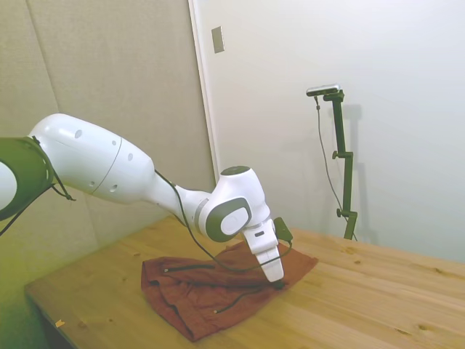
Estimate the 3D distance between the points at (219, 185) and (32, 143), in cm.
34.6
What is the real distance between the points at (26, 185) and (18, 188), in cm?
0.9
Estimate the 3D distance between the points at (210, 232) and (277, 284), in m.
0.271
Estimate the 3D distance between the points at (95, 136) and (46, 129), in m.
0.062
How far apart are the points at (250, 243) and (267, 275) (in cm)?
8.1
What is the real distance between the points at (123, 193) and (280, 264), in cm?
36.2
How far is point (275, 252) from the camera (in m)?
0.619
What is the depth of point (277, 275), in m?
0.627
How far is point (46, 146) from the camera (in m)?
0.393
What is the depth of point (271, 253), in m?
0.620
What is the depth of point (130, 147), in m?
0.471
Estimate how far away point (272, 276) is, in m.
0.626
